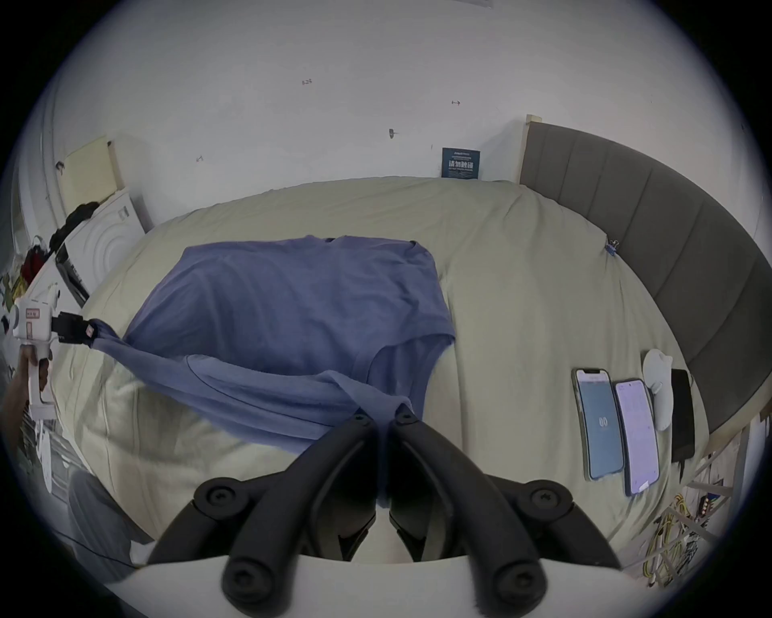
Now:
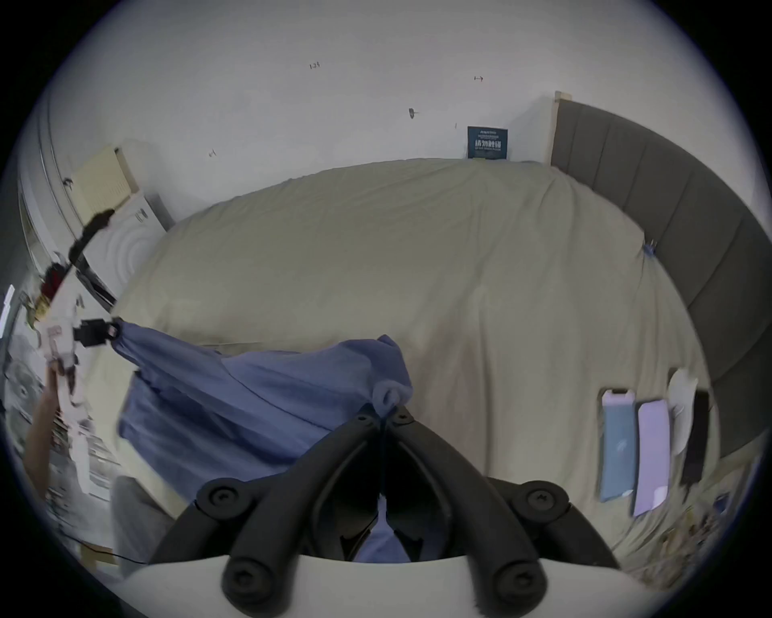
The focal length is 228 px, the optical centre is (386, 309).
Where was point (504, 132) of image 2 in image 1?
[477, 153]
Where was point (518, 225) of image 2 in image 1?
[485, 229]
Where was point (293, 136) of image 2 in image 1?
[278, 149]
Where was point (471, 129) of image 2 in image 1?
[445, 150]
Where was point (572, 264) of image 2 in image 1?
[537, 261]
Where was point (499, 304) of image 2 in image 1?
[466, 293]
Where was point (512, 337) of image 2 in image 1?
[481, 321]
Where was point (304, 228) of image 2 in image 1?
[282, 230]
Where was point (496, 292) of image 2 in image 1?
[464, 283]
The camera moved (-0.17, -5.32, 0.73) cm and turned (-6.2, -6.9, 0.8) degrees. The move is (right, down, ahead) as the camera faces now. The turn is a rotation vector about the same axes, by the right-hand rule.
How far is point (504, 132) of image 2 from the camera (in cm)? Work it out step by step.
Match in image 1: (477, 153)
Lens distortion: too large to triangulate
Estimated depth ≈ 68.5 cm
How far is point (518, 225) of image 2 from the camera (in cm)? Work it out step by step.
Match in image 1: (485, 229)
Lens distortion: too large to triangulate
Estimated depth ≈ 39.3 cm
